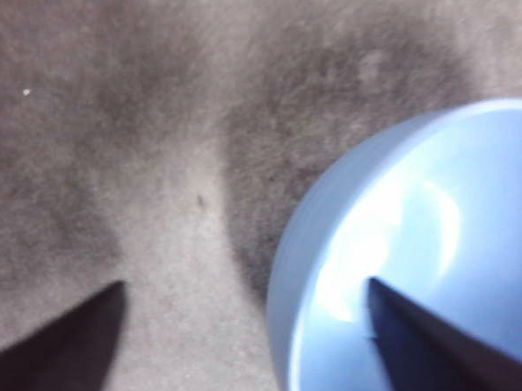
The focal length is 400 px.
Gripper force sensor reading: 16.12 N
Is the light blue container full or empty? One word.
Empty
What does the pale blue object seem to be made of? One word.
Plastic
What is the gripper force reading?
The gripper force sensor reads 16.12 N.
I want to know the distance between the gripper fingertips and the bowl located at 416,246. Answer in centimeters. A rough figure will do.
8 centimeters
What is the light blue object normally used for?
It is normally used for holding food or other items.
